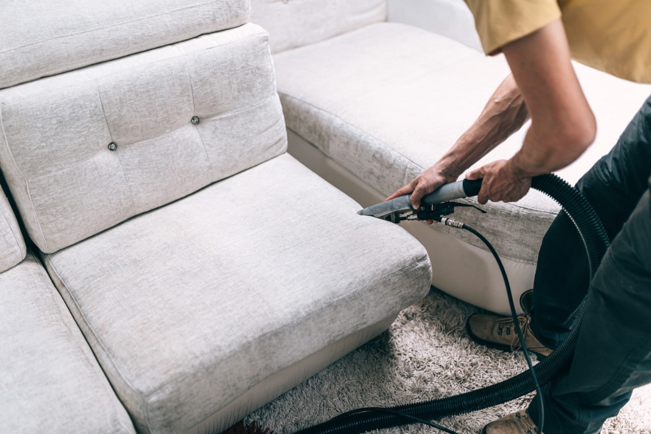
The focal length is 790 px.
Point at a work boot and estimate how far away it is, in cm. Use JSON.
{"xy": [504, 333], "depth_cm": 211.6}
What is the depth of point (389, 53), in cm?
260.1
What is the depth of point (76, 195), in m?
1.86
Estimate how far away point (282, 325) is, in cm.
172.4
